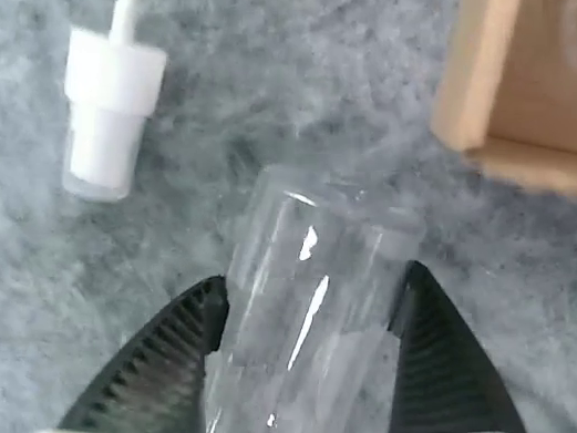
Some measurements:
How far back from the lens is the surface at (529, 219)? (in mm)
143 millimetres
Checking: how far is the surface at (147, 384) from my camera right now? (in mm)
95 millimetres
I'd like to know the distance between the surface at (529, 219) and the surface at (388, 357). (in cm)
5.9 centimetres
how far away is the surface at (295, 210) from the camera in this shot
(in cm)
12.4 centimetres
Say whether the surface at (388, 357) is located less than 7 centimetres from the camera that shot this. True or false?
false
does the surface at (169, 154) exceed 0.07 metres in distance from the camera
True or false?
true
